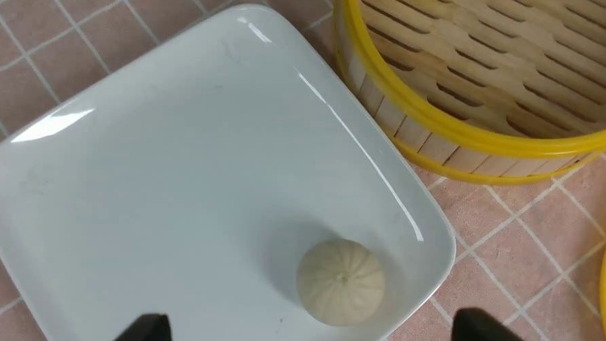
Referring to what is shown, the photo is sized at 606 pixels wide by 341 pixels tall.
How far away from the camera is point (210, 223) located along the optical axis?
40.7 centimetres

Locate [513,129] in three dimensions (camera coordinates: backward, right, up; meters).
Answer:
(-0.411, 0.137, 0.026)

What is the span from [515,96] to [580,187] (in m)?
0.079

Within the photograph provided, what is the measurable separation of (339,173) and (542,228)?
0.141m

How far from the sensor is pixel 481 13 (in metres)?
0.444

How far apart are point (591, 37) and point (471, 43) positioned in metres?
0.085

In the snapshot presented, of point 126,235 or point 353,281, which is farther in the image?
point 126,235

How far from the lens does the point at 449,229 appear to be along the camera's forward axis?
38.7 cm

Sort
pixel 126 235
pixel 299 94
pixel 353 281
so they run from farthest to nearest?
pixel 299 94 > pixel 126 235 > pixel 353 281

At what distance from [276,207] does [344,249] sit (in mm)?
63

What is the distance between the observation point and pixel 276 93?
44.0 centimetres

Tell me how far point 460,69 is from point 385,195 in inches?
3.98

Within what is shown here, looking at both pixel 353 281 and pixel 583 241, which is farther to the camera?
pixel 583 241

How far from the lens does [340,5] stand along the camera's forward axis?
413 millimetres

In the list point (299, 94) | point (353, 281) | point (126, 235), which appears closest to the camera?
point (353, 281)

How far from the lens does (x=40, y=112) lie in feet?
1.415

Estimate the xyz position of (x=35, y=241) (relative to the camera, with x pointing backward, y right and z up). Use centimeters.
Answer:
(-39.5, -17.4, -4.6)

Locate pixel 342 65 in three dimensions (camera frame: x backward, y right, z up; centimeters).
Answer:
(-43.9, 2.7, 7.4)

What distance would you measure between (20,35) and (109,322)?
22.3 centimetres

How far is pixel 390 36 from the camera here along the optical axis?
431 millimetres

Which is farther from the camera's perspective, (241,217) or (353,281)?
(241,217)

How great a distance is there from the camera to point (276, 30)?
0.444 meters

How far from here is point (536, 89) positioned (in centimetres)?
42.5
